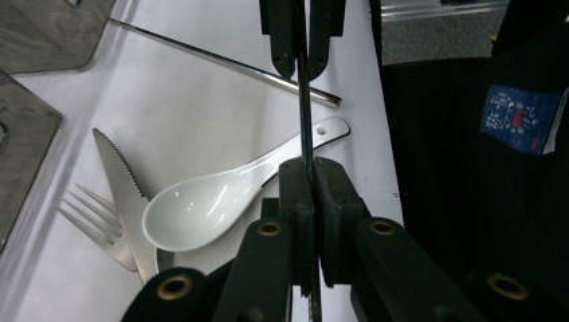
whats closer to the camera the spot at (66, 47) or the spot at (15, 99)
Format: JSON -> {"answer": "spot at (15, 99)"}
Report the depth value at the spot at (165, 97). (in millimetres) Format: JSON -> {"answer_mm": 224}
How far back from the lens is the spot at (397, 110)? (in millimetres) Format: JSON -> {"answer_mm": 259}
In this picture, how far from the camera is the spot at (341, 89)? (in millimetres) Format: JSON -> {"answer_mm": 206}
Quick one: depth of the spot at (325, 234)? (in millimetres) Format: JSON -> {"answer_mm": 82}
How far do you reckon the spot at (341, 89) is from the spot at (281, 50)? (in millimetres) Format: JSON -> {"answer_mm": 90}
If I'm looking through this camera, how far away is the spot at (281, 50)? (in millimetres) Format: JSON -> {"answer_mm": 126}
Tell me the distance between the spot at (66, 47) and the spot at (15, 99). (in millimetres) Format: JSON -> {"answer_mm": 61}
